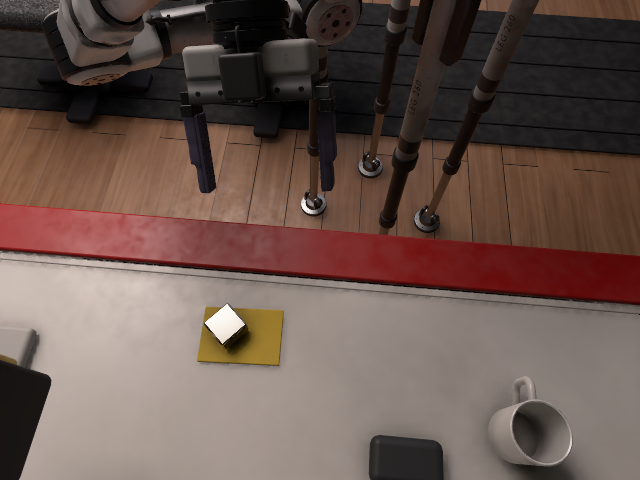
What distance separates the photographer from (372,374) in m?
0.712

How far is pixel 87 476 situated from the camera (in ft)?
2.128

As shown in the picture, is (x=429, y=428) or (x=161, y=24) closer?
(x=161, y=24)

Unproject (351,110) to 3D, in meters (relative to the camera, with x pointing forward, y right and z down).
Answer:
(1.924, 0.133, -0.546)

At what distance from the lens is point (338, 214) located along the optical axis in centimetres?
172.6

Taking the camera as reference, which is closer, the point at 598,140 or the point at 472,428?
the point at 472,428

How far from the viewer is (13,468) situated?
444 millimetres

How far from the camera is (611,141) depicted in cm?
186.2

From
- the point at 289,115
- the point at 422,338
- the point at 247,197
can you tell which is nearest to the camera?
the point at 422,338

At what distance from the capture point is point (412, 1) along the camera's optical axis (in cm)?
224.8

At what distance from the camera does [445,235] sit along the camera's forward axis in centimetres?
169.0

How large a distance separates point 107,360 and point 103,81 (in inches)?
16.60

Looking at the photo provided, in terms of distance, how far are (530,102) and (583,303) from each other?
4.761ft

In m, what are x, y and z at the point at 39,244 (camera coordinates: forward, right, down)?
(0.791, -0.487, 0.008)

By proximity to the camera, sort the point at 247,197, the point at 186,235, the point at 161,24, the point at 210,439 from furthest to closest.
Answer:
the point at 247,197, the point at 186,235, the point at 210,439, the point at 161,24

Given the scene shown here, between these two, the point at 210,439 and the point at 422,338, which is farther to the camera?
the point at 422,338

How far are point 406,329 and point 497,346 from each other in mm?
147

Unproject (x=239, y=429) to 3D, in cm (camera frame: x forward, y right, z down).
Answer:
(67.7, -11.9, 28.1)

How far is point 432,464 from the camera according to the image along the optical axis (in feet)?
2.077

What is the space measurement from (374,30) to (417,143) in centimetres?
139.8

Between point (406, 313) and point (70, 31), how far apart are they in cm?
60.4

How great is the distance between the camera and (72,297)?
76.4cm

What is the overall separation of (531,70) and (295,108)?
1070mm
